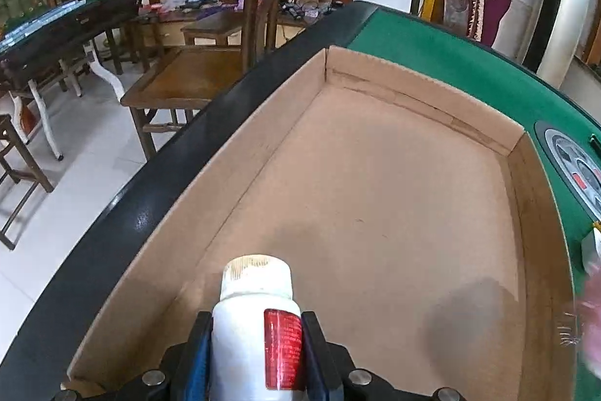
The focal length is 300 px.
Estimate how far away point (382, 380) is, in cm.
6.8
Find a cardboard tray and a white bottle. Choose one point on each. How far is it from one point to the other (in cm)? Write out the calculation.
Cardboard tray: at (407, 208), depth ≈ 16.9 cm
White bottle: at (256, 333), depth ≈ 9.3 cm
Difference across the image ≈ 10.7 cm
Depth difference = 16.9 − 9.3 = 7.6 cm
Total distance = √(difference across the image² + depth difference²) = √(10.7² + 7.6²) = 13.1 cm
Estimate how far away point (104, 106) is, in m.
1.655
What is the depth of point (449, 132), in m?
0.216
